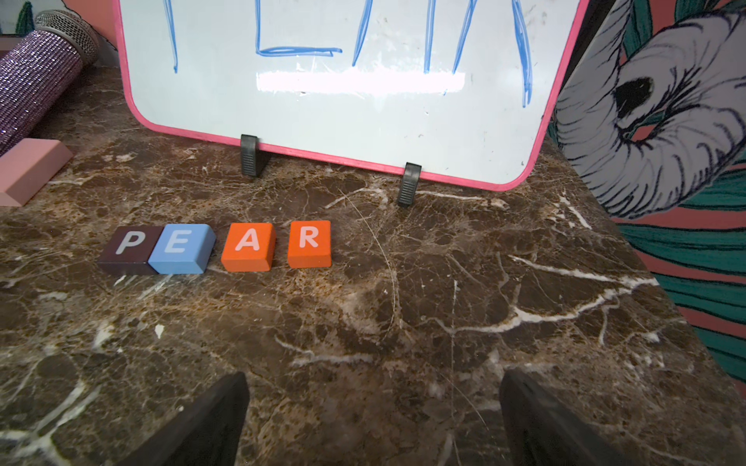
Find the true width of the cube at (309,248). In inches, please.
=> Around 1.1 in.
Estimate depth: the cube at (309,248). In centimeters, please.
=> Around 18.2 cm.
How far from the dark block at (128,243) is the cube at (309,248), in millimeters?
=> Around 118 mm.
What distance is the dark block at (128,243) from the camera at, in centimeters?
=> Around 17.3 cm.
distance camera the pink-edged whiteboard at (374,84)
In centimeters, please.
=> Around 19.9 cm.
